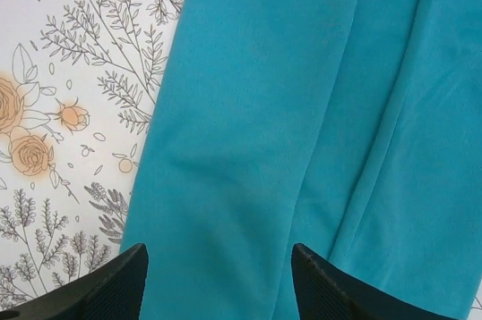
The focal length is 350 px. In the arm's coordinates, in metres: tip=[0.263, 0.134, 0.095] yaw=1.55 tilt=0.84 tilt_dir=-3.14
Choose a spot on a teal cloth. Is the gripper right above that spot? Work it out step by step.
Teal cloth: at (330, 120)
Spot straight below the gripper: (222, 232)
Error right in the picture ≈ 0.067 m
Error up in the picture ≈ 0.071 m
Picture right, in the arm's axes = (cos(yaw), sin(yaw)) = (cos(1.55), sin(1.55)) = (0.021, 1.000)
Picture up, in the arm's axes = (-sin(yaw), cos(yaw)) = (-1.000, 0.021)
Move = error right × picture right + error up × picture up = 0.067 × (0.021, 1.000) + 0.071 × (-1.000, 0.021) = (-0.070, 0.068) m
Target = tip + move = (0.263, 0.134) + (-0.070, 0.068) = (0.193, 0.202) m
Distance to move = √((-0.070)² + 0.068²) = 0.098 m
Lined up (within 0.02 m)? 0.098 ≥ 0.02, so no
